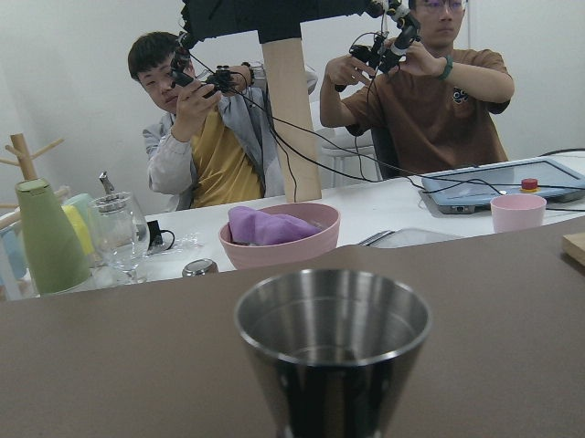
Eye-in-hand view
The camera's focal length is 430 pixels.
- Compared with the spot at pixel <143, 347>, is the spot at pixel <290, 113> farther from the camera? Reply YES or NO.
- YES
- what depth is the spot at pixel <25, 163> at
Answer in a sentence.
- That's 0.865m.
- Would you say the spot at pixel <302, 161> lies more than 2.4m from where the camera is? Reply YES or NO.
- NO
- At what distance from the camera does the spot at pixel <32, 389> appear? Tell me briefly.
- Around 0.355m.
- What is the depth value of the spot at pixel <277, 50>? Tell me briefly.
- Roughly 0.990m.
